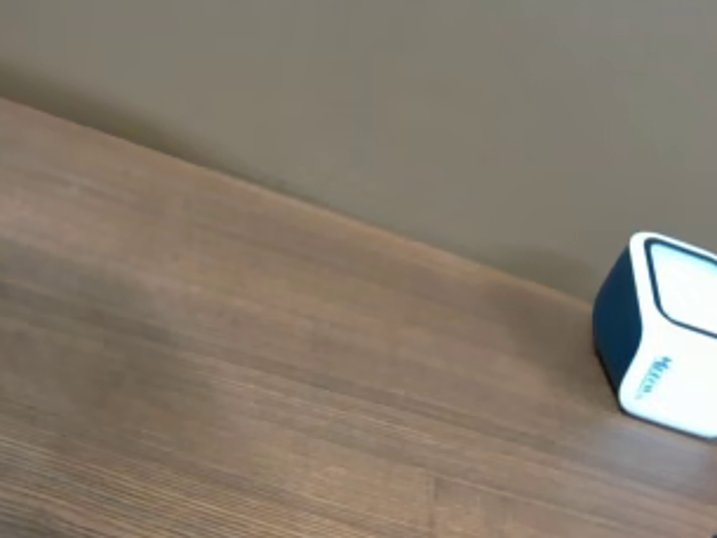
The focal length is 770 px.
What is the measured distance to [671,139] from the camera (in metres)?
0.59

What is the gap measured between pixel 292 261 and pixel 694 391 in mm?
278

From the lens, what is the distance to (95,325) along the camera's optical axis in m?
0.39

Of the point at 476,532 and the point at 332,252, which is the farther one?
the point at 332,252

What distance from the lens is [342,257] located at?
0.56m

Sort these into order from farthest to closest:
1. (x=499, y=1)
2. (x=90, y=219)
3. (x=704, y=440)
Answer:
(x=499, y=1) → (x=704, y=440) → (x=90, y=219)

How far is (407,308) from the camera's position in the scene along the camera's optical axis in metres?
0.53

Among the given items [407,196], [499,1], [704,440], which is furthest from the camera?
[407,196]

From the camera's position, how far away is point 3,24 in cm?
57.8

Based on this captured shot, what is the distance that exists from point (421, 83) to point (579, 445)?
288 millimetres

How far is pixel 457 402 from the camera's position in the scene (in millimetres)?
452

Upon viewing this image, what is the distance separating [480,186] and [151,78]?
0.894ft

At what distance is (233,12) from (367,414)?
0.33 meters

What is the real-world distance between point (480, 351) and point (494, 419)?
0.07 meters

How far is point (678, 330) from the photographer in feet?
1.62

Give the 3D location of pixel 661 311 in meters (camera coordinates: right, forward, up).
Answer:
(0.198, 0.505, -0.028)

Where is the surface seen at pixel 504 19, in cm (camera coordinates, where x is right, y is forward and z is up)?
(10.4, 55.8, 17.9)

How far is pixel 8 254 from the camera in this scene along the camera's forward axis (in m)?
0.42

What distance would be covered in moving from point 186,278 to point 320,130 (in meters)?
0.20

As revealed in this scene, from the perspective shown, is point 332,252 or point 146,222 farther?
point 332,252

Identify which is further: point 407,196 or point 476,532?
point 407,196

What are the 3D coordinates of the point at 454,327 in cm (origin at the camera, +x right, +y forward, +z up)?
(6.6, 52.9, -4.1)

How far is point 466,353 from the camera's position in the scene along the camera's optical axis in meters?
0.51
